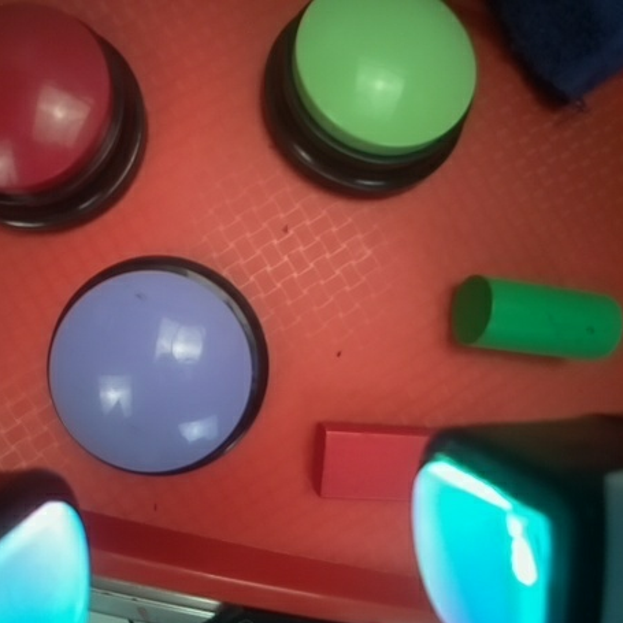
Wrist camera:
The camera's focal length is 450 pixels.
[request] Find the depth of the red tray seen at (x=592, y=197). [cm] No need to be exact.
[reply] 20
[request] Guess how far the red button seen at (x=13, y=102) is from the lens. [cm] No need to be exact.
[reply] 15
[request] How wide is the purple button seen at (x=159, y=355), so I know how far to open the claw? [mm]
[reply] 76
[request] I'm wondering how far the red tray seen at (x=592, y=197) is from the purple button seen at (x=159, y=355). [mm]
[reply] 210
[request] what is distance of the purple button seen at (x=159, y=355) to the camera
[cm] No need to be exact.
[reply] 15
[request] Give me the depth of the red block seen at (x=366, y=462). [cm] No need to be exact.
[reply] 18
